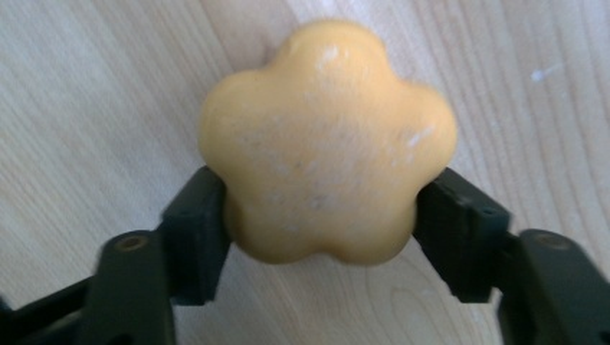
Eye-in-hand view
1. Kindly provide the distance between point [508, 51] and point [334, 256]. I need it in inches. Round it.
They're about 3 in apart.
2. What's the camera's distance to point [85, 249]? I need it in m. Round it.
About 0.11 m.
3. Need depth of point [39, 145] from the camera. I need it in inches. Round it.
About 4 in from the camera.
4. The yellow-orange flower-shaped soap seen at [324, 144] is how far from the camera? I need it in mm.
About 71 mm.
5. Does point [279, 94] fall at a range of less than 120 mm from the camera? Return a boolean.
true
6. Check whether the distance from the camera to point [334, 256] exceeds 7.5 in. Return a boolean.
false
